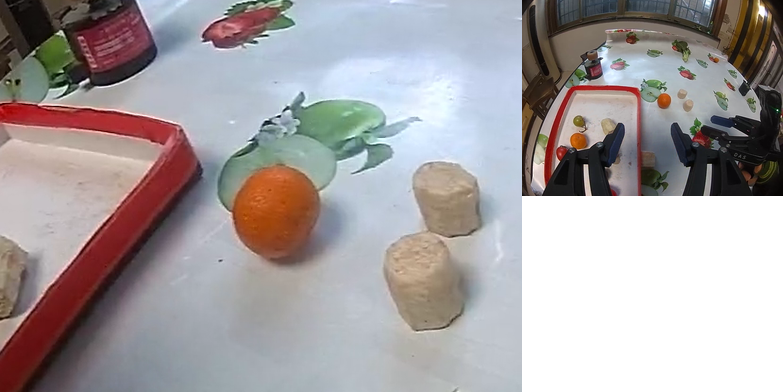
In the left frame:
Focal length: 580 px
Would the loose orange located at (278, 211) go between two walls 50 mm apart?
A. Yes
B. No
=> A. Yes
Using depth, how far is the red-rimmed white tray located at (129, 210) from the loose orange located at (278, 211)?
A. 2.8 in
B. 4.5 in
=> A. 2.8 in
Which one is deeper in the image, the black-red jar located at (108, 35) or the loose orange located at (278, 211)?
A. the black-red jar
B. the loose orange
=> A. the black-red jar
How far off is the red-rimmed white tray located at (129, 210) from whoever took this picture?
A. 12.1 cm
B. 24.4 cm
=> B. 24.4 cm
